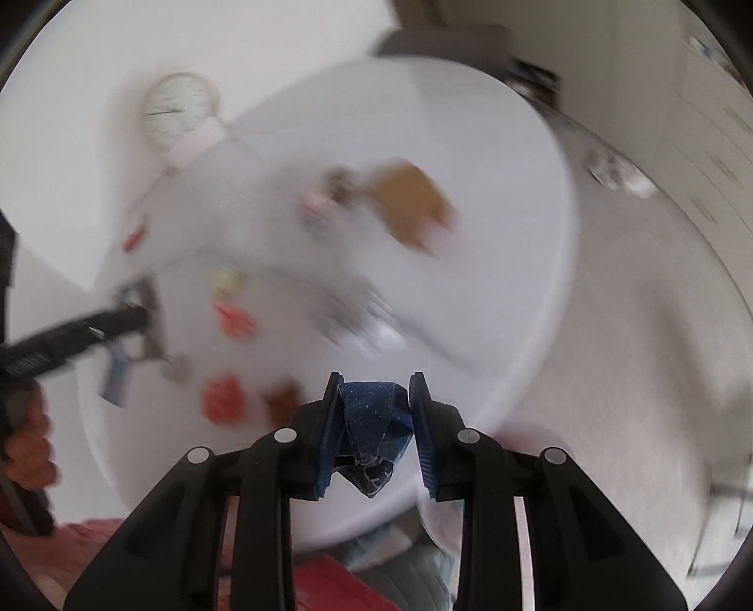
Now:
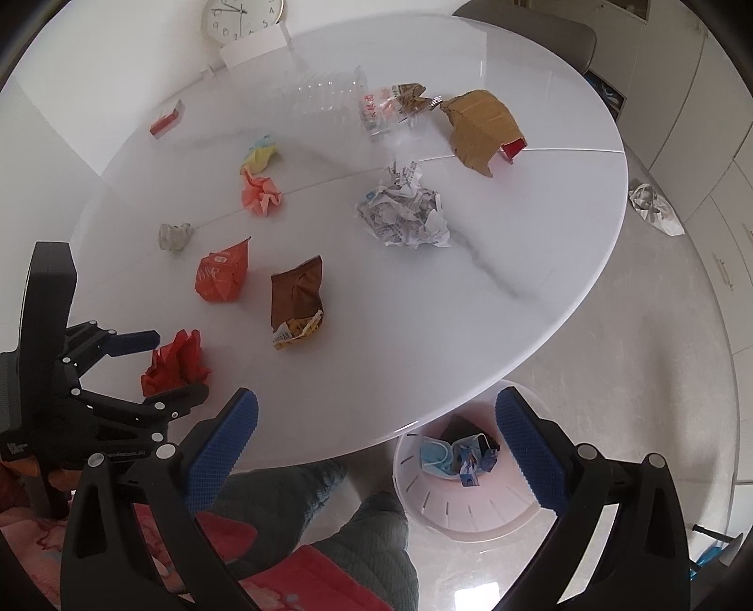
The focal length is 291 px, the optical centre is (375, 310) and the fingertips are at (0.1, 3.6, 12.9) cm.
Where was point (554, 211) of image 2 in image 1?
[494, 263]
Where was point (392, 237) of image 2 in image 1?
[349, 344]
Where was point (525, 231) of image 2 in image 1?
[467, 296]
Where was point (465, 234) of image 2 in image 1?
[412, 319]
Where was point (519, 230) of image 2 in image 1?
[461, 297]
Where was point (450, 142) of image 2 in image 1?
[386, 222]
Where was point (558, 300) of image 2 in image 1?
[505, 358]
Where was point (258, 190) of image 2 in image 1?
[234, 320]
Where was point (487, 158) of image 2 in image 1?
[417, 235]
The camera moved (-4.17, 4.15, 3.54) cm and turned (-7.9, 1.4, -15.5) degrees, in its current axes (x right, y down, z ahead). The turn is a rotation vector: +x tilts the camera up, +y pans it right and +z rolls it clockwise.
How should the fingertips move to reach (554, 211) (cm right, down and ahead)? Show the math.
In image 1: (494, 263)
Lens distortion: too large to triangulate
Depth by eye ≈ 20.7 cm
Right of the camera ≈ 15.6 cm
Down from the camera ≈ -8.6 cm
Offset = (right, down, depth) - fingertips = (15.6, -8.6, 20.7) - (0.1, 3.6, 12.9) = (15.5, -12.2, 7.8) cm
Is that point where the fingertips would close? no
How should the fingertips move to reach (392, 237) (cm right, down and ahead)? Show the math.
In image 1: (349, 344)
Lens distortion: small
With the camera's turn undone = (349, 344) rotated by (7.9, -1.4, 15.5) degrees = (339, 295)
Shift in y = 295 - 237 = 58 px
Pixels from centre = 295 - 310 = -15 px
Depth = (focal length · move down - pixels from centre · move ahead) / shift = (291 · 4.15 - (-15) · 3.54) / 58 = (1207.65 - (-53.1)) / 58 = 1260.75 / 58 = 21.7 cm
Right of the camera ≈ 1.4 cm
Down from the camera ≈ -5.6 cm
Offset = (right, down, depth) - fingertips = (1.4, -5.6, 21.7) - (0.1, 3.6, 12.9) = (1.3, -9.2, 8.8) cm
Is that point where the fingertips would close? no
